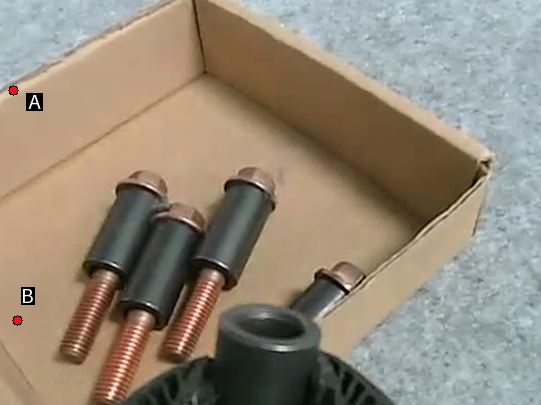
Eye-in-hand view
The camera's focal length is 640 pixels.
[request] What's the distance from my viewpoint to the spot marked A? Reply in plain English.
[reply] About 24.3 cm from the camera.
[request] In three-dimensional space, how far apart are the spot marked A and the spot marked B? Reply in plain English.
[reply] It comes to 8.5 cm.
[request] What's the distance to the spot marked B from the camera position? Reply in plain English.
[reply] Around 21.8 cm.
